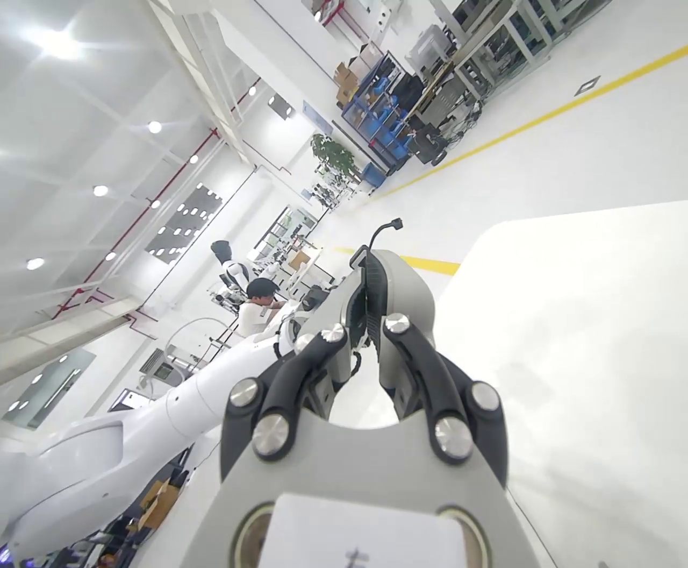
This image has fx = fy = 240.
The distance from the camera to point (x=169, y=510) is 3.09m.
The depth of point (x=434, y=229) is 2.32m.
Along the camera's viewing axis, point (x=439, y=89) is 3.51m out.
Straight-line distance, point (x=544, y=25) to point (x=439, y=89): 1.24m.
From the viewpoint of this photo, point (x=544, y=25) is 2.65m away.
Ranking point (x=577, y=313) and point (x=143, y=341) by depth, the farther comes out as point (x=143, y=341).
